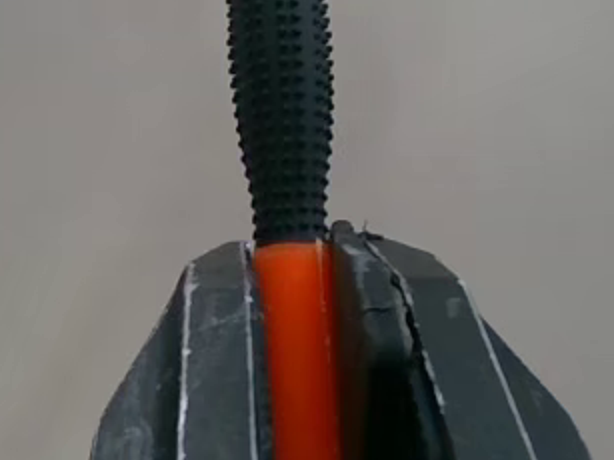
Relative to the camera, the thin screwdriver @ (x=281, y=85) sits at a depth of 0.10 m.
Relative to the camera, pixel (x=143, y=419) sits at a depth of 0.07 m.
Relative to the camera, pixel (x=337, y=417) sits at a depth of 0.08 m.
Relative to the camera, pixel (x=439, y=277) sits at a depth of 0.08 m.
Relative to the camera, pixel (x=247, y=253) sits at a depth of 0.09 m.
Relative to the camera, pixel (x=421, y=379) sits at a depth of 0.07 m.
